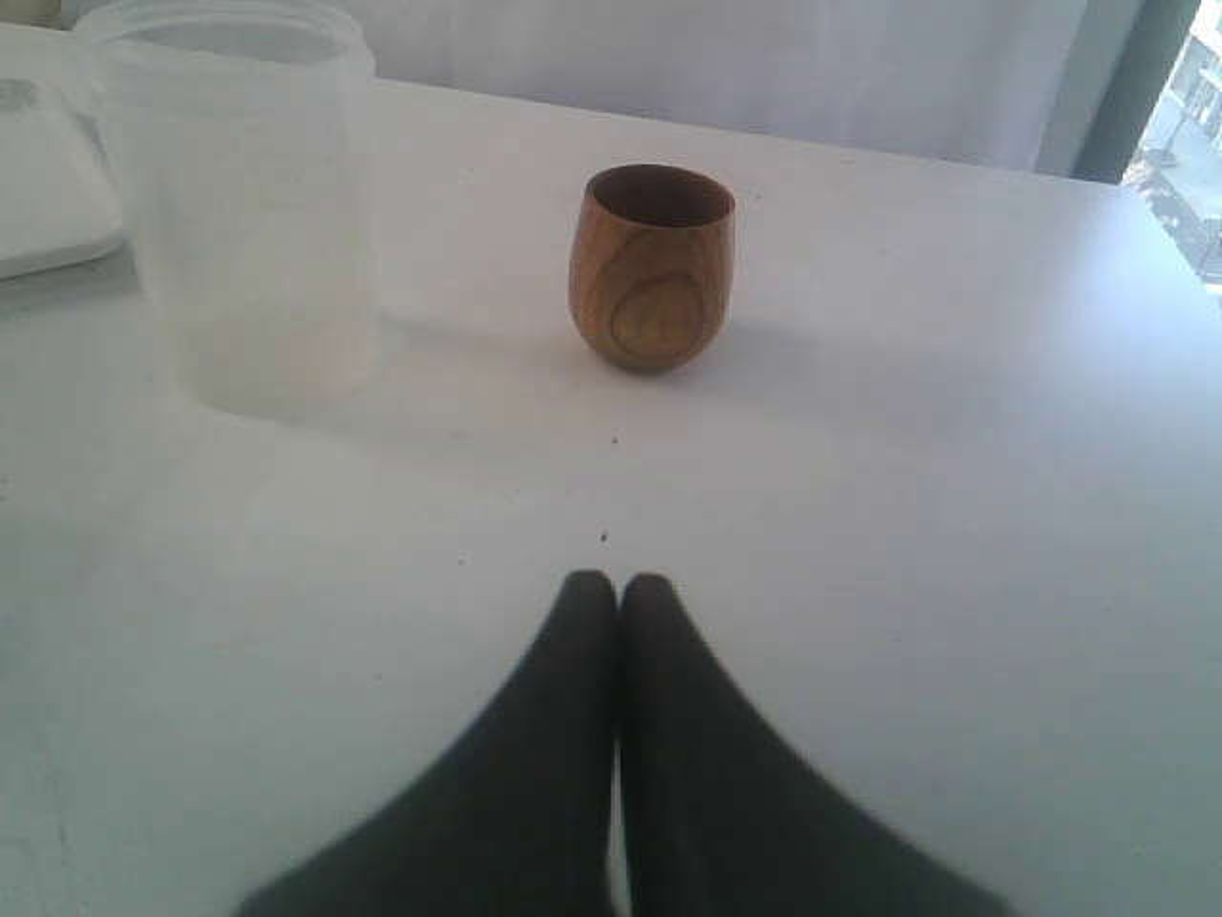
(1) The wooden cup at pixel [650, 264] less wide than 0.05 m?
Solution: no
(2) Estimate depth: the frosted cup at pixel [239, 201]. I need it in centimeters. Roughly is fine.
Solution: 33 cm or so.
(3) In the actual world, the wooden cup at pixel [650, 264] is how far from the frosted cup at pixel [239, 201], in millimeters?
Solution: About 157 mm.
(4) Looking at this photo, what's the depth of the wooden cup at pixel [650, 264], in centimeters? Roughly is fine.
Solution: Its depth is about 39 cm.
